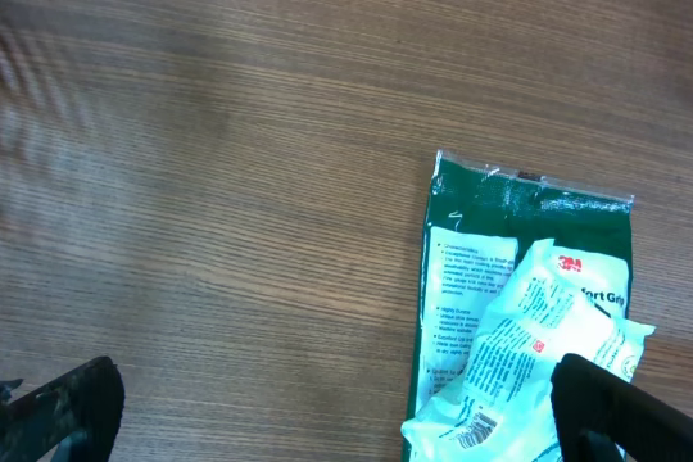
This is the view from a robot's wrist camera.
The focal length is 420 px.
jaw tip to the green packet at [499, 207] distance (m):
0.19
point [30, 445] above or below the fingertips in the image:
below
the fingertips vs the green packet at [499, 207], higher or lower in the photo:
lower
